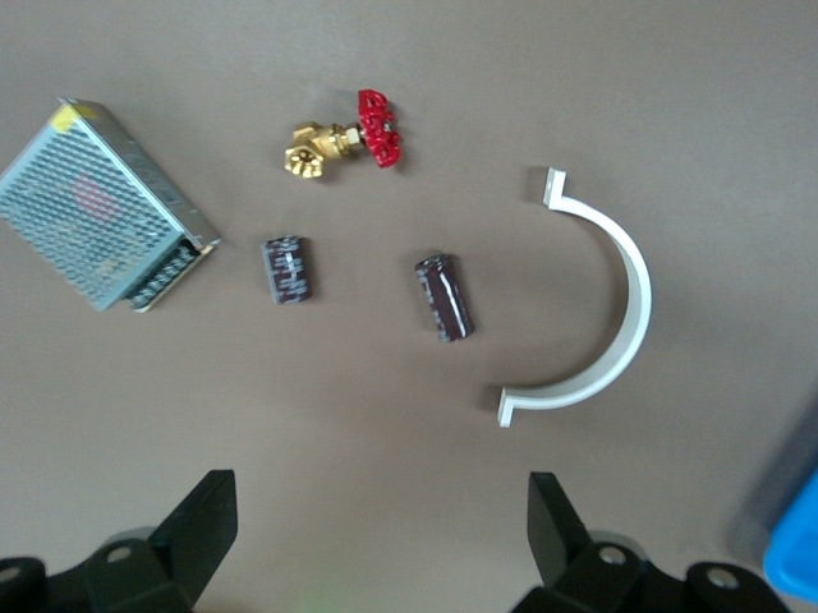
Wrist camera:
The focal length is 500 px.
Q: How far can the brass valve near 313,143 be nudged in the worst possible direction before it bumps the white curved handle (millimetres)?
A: 126 mm
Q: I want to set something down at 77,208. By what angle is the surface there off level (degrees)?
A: 7°
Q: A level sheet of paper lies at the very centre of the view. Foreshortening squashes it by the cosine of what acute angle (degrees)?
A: 18°
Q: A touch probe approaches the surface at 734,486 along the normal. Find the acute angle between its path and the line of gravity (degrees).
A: 0°
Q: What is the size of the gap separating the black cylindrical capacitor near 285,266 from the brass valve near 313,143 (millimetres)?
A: 47 mm
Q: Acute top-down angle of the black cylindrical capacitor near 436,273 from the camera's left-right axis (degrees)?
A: 69°
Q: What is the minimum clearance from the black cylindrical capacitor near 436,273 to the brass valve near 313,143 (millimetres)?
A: 88 mm
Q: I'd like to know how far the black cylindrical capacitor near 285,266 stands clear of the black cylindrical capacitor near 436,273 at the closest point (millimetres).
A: 81 mm
